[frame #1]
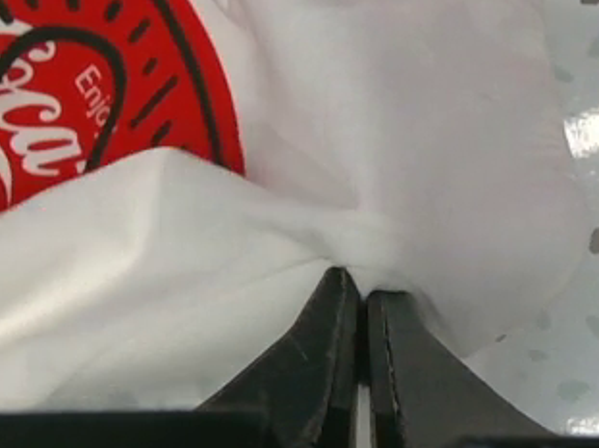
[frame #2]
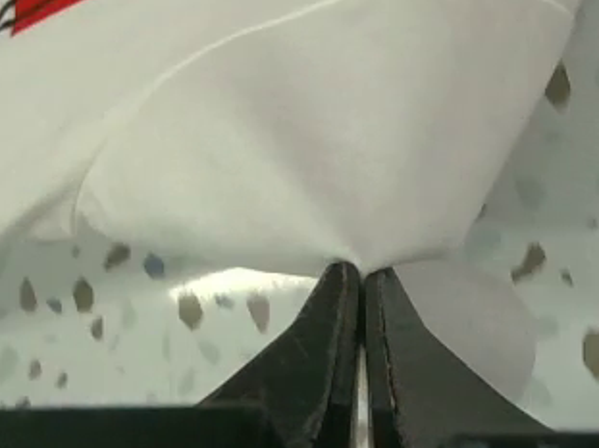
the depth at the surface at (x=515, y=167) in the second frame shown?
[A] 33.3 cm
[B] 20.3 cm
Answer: A
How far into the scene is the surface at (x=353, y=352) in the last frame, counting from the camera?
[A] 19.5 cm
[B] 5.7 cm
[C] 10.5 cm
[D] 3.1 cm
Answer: C
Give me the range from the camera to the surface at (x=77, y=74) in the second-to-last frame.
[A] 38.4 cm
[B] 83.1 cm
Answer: A
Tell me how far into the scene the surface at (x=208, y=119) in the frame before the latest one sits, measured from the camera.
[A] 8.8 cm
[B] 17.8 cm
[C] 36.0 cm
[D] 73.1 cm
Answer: C
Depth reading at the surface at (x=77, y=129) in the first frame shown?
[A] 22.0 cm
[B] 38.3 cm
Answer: B
